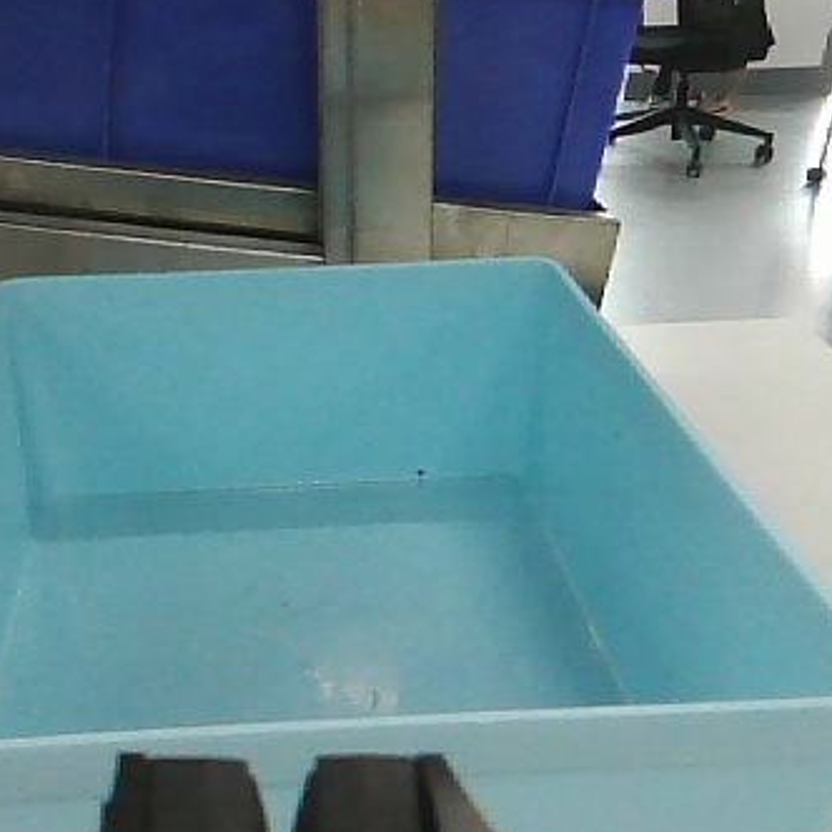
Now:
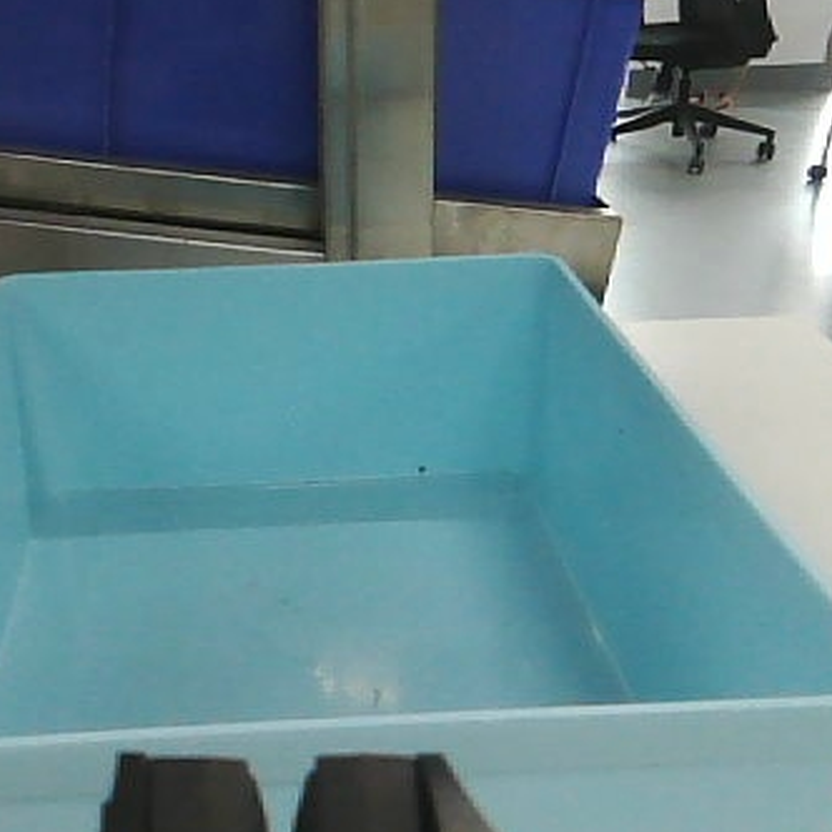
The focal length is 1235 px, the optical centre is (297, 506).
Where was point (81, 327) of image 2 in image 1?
[80, 329]
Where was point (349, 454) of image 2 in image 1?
[348, 457]
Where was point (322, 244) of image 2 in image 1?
[320, 247]
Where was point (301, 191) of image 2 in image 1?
[300, 194]
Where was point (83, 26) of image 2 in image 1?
[83, 30]
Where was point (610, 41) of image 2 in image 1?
[608, 45]
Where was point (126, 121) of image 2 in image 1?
[125, 124]
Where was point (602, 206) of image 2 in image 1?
[600, 209]
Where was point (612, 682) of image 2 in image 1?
[610, 684]
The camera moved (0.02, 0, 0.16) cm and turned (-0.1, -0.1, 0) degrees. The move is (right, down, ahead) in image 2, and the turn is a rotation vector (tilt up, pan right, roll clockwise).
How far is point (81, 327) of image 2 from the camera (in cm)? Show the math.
Same point in image 1: (80, 329)
Lens distortion: small
With the camera's turn undone = (80, 329) rotated by (0.1, 0.1, 0) degrees = (82, 327)
Disparity in x = 82 - 81 = 1 px, too small to triangulate
Depth ~ 53.5 cm
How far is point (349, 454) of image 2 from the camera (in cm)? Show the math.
Same point in image 1: (348, 457)
Lens distortion: small
With the camera's turn undone = (348, 457) rotated by (0.1, 0.1, 0) degrees = (350, 455)
Disparity in x = 350 - 349 = 1 px, too small to triangulate
Depth ~ 56.6 cm
